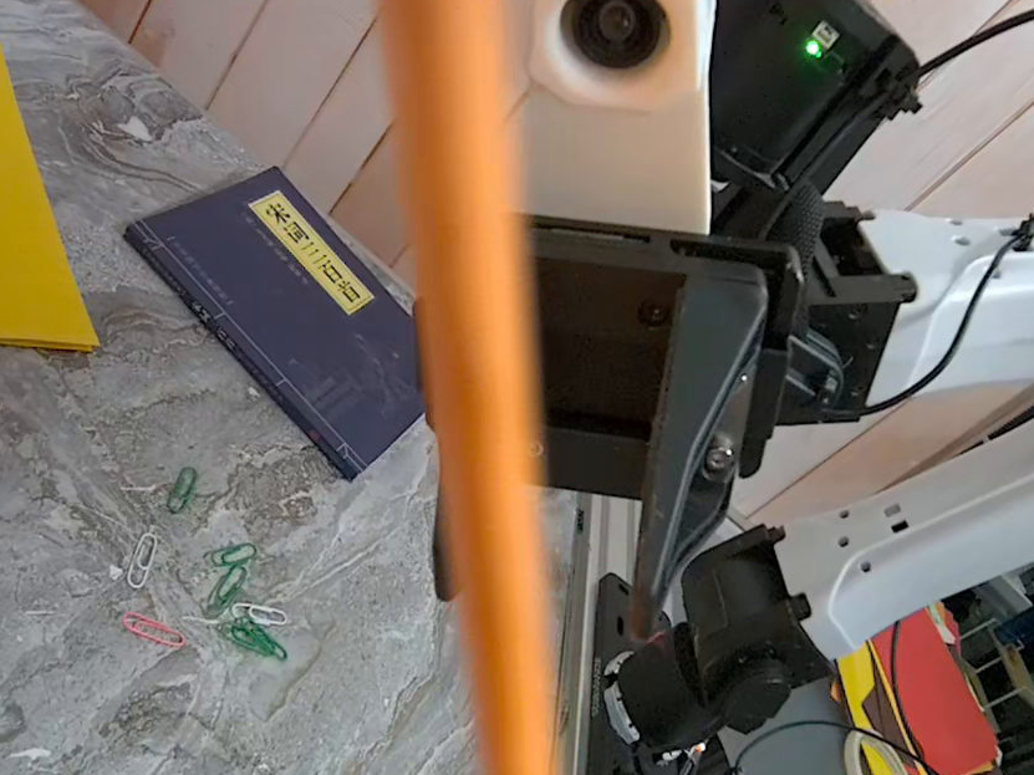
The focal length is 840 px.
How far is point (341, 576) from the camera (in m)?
0.442
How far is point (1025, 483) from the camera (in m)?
0.425
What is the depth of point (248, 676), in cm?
37.4
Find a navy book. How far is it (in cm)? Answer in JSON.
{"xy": [264, 269], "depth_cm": 51.1}
